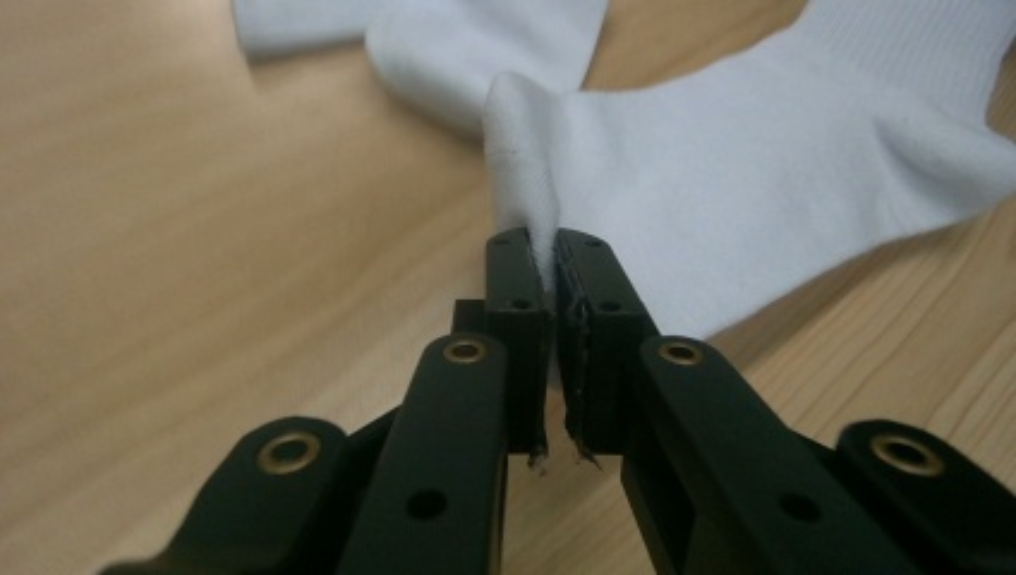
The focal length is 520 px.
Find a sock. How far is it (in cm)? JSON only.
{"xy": [442, 41], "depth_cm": 20.1}
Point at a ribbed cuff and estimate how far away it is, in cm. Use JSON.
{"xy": [928, 44], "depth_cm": 18.9}
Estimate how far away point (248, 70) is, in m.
0.200
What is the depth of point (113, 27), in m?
0.207
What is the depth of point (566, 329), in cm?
9.7
